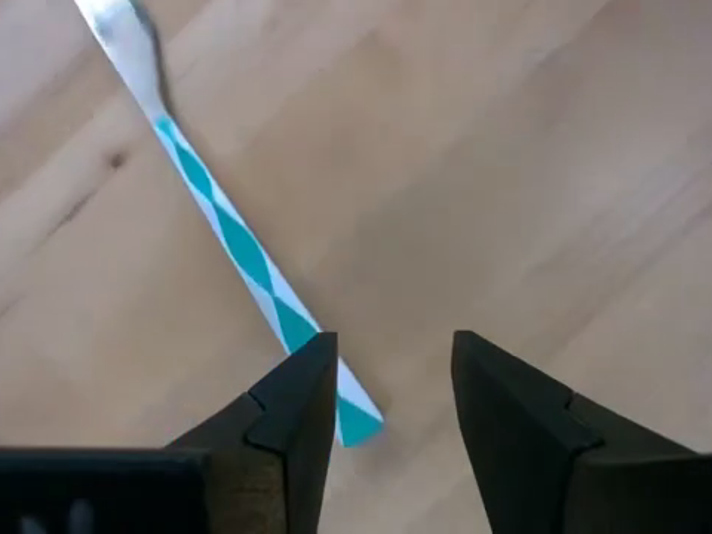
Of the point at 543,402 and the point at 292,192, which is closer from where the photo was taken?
the point at 543,402

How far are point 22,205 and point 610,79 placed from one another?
19.5cm

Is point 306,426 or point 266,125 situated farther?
point 266,125

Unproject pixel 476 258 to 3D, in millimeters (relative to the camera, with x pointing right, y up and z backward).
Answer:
(37, 3, -148)

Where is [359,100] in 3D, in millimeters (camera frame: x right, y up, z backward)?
(1, 53, -151)

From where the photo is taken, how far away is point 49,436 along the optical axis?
16.3 cm

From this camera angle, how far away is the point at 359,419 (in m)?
0.150

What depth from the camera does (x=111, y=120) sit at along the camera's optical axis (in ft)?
0.524

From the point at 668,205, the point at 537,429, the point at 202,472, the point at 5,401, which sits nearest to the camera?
the point at 202,472

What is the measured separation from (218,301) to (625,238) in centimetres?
12.8

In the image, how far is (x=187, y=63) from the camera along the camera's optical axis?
0.515 feet

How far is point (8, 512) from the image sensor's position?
34 millimetres

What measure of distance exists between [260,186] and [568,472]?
12.3cm

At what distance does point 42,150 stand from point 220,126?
0.063 m

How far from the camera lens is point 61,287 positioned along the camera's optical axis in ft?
0.532

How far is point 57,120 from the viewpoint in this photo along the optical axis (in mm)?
162

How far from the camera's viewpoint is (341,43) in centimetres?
15.2

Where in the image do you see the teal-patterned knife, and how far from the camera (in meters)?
[229,244], 0.155 meters
